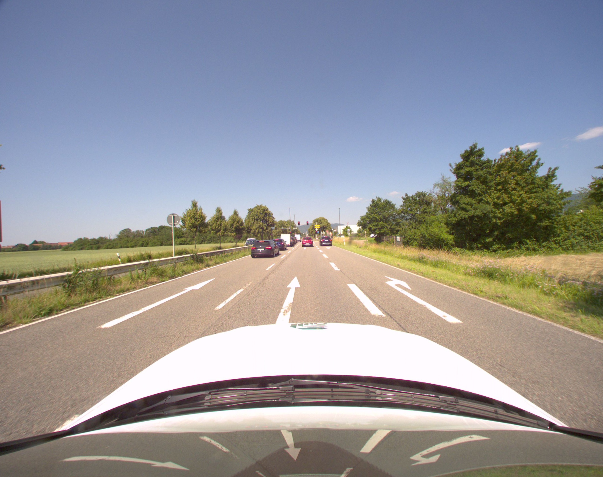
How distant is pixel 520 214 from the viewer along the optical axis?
73.9 ft

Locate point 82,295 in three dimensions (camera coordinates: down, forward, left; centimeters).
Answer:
(148, 578, 572)

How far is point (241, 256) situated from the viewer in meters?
18.3

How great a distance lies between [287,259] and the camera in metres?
15.7

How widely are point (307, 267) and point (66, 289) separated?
28.0 feet

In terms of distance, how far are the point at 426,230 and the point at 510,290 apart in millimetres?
22196

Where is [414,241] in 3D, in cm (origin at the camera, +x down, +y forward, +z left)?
(61, 2952, -1429)

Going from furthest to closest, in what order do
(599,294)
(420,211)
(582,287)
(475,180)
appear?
(420,211), (475,180), (582,287), (599,294)

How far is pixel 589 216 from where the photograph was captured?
21651 mm

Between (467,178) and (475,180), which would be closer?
(475,180)

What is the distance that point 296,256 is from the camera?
17.9 metres

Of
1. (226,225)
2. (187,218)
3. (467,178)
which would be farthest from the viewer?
(226,225)

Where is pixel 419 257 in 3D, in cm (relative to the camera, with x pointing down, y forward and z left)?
(111, 1280, -648)

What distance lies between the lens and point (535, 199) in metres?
19.7

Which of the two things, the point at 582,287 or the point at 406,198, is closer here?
the point at 582,287

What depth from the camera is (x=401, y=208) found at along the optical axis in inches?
1756

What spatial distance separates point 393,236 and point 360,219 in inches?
307

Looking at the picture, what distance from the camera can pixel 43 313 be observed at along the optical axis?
4.76 meters

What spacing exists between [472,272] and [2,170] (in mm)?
23282

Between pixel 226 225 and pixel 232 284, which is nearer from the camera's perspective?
pixel 232 284

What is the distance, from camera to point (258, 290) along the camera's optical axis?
6597 millimetres

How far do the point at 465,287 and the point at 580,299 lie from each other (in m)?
2.22

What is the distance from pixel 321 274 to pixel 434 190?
23873 millimetres
